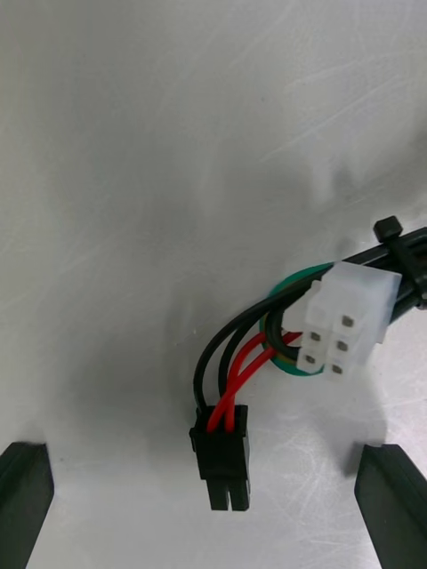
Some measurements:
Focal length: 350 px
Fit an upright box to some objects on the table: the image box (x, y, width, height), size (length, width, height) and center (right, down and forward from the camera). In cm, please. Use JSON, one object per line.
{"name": "white plastic connector", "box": [297, 262, 104, 114], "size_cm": [2.0, 1.3, 3.7], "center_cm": [2.2, 0.1, 6.9]}

